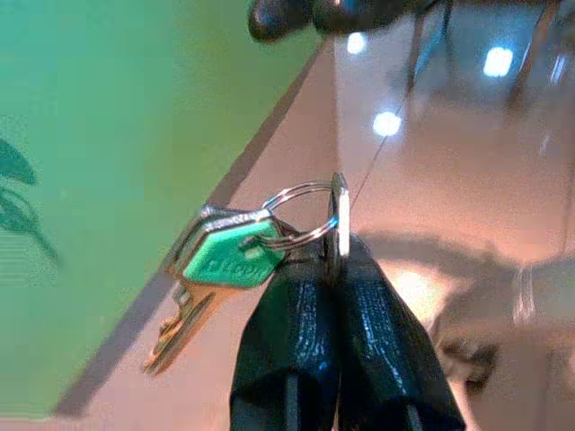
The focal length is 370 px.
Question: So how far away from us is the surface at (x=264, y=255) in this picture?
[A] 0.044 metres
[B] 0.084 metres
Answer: B

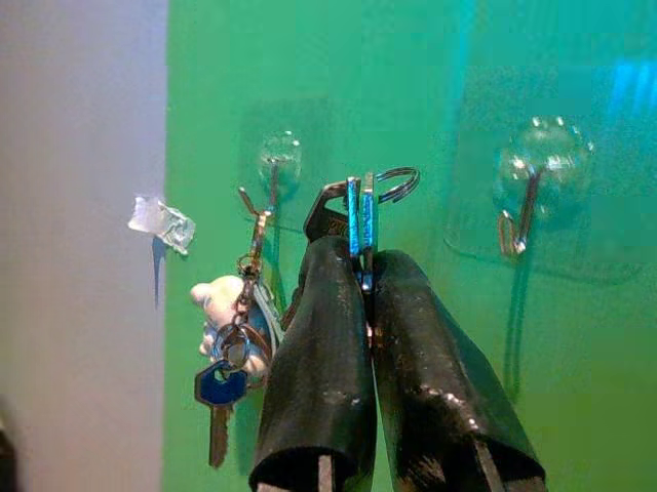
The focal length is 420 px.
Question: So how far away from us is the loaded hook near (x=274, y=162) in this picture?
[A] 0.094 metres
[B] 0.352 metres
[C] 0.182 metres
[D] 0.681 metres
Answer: C

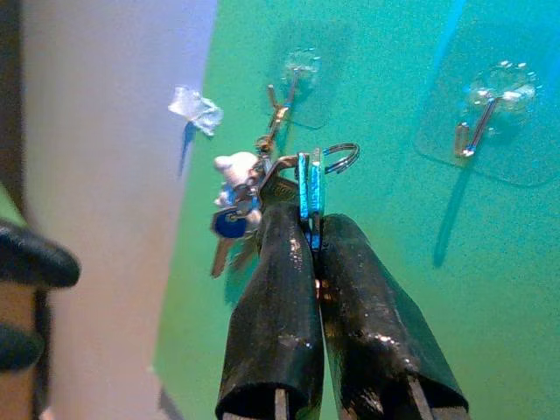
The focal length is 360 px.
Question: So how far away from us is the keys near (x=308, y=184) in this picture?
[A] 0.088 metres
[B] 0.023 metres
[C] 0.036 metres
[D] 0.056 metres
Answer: A

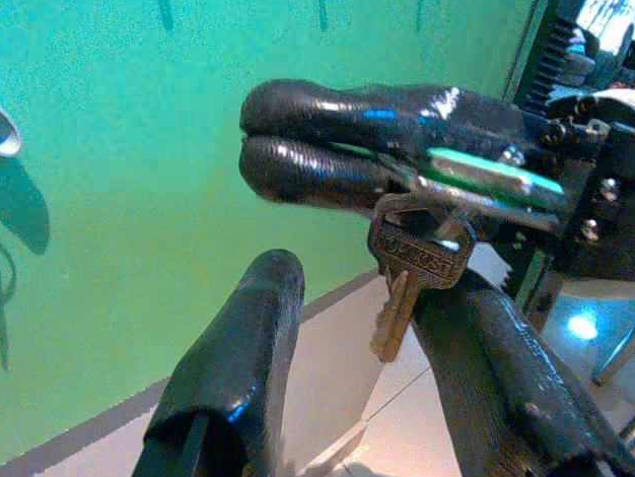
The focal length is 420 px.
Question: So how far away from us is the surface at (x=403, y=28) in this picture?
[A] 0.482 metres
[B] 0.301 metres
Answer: B

